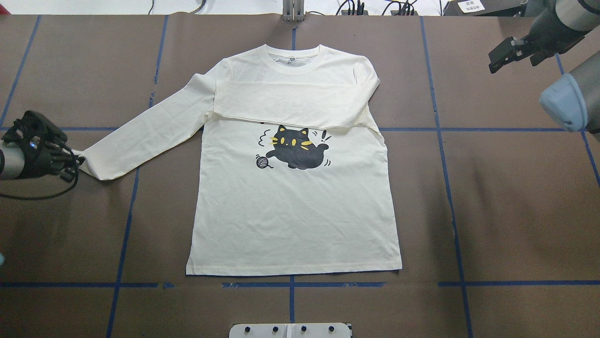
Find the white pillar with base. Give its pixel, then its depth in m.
(290, 330), 0.698 m
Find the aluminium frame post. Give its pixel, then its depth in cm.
(293, 10), 99.0 cm
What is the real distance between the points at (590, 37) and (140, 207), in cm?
142.0
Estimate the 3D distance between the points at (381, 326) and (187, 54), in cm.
90.1
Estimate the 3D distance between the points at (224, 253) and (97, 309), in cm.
29.9
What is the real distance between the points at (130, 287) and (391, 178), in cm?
68.0
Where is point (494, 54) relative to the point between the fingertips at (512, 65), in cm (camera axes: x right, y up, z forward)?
-7.0, 0.4, -5.5
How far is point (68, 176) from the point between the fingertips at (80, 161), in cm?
10.8
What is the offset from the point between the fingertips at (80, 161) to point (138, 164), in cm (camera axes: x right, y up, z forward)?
10.9, -0.6, 5.9
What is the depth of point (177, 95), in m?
0.93
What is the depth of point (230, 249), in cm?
78.1
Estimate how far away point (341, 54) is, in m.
0.98
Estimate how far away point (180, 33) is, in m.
1.01
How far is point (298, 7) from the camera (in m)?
0.99
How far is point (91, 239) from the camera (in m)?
0.79
